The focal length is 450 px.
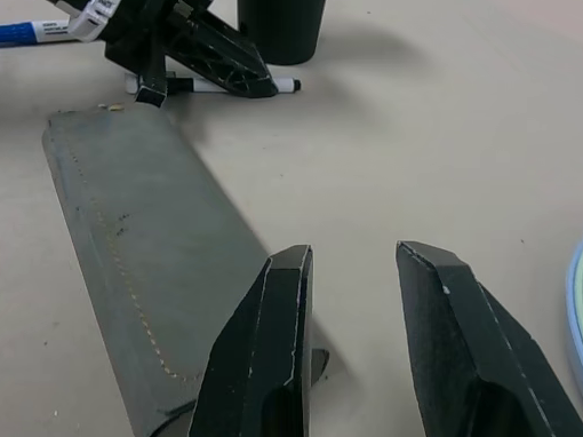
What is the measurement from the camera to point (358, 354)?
0.157 meters

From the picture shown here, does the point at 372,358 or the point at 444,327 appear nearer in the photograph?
the point at 444,327

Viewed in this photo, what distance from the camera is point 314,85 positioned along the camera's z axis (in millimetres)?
297

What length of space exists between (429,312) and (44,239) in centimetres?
16.7

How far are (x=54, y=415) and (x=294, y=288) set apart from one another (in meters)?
0.104

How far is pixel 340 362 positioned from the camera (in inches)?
6.07

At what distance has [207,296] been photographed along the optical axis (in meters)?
0.147

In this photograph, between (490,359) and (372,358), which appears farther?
(372,358)

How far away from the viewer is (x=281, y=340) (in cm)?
6.6

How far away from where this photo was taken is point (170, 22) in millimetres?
239

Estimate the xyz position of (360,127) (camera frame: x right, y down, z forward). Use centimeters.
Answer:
(4.1, -5.4, 26.5)

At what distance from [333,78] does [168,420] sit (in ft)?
0.815

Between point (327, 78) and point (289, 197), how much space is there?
0.125m

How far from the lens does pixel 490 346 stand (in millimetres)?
64

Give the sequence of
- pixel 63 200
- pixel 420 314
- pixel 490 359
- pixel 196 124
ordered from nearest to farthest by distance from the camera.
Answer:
pixel 490 359
pixel 420 314
pixel 63 200
pixel 196 124

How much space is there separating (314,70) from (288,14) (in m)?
0.041

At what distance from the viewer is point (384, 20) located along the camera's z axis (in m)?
0.395

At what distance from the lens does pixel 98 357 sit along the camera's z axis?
0.152 m

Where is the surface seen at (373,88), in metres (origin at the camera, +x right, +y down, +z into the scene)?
(0.055, -0.087, 0.300)

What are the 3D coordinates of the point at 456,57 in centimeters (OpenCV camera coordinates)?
(13.1, -12.7, 35.0)

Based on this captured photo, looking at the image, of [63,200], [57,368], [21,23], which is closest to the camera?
[57,368]

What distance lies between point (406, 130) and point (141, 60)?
0.510 feet

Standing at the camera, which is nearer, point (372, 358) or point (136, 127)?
point (372, 358)
